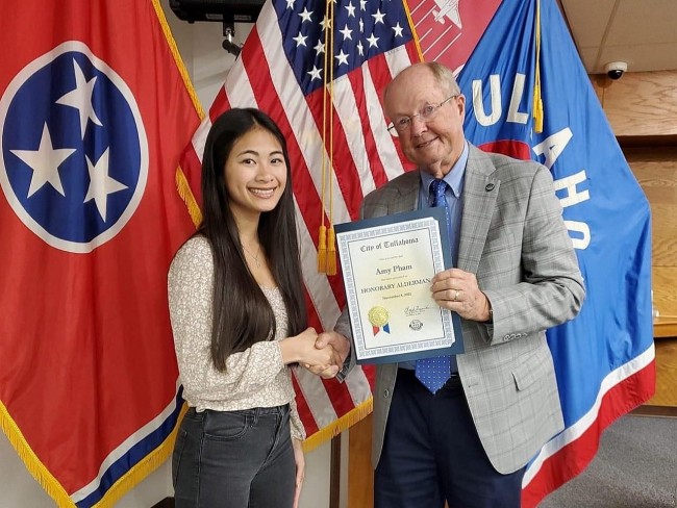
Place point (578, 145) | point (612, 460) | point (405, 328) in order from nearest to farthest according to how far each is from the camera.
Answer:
point (405, 328)
point (578, 145)
point (612, 460)

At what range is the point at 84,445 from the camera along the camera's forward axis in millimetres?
1508

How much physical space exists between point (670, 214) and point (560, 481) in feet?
8.74

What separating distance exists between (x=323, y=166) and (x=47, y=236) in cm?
86

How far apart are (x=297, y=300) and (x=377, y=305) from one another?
24cm

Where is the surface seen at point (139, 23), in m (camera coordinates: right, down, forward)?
(-0.63, -0.73, 1.58)

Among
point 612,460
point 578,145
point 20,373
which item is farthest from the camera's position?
point 612,460

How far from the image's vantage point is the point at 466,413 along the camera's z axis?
1097 millimetres

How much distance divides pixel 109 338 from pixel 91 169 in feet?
1.72

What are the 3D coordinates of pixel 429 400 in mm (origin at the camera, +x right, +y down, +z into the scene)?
(206, 331, 1129)

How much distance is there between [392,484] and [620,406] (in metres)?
1.09

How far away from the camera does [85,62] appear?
149 cm

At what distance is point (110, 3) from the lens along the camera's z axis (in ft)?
4.96

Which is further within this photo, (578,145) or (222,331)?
(578,145)

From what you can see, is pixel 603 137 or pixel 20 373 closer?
pixel 20 373

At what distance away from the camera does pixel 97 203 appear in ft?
4.94

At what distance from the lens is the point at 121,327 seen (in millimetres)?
1581

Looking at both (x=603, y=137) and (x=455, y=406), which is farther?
(x=603, y=137)

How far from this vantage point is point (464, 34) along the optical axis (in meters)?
1.77

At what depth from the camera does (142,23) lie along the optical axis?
158cm

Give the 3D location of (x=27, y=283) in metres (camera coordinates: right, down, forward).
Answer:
(-0.88, 0.08, 1.42)

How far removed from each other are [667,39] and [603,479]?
2.41 meters

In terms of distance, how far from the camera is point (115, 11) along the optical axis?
4.99 ft
